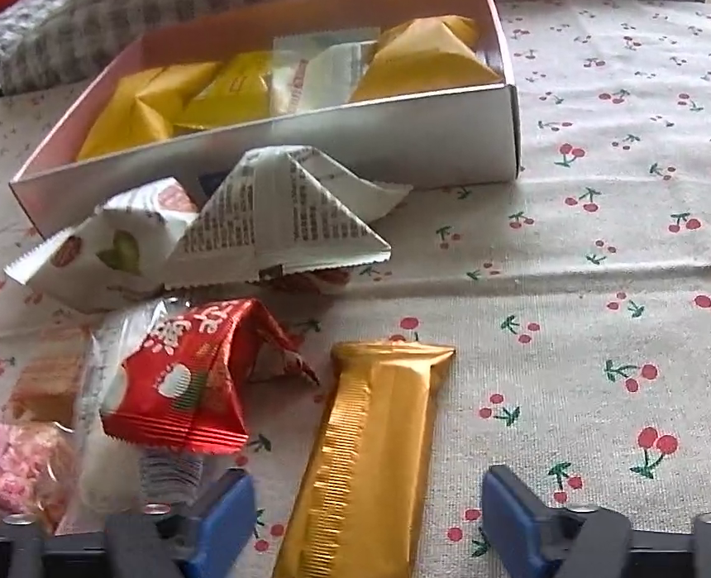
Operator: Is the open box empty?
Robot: No, it contains wrapped packets.
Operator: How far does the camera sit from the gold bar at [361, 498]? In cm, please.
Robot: 15.8cm.
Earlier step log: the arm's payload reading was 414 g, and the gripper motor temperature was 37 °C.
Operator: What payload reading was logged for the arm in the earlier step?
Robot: The logged payload reading was 414 g.
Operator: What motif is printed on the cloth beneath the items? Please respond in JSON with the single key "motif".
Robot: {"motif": "cherries"}
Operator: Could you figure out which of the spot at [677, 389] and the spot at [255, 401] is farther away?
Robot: The spot at [255, 401].
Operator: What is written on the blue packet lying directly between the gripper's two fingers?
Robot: That packet is gold, not blue.
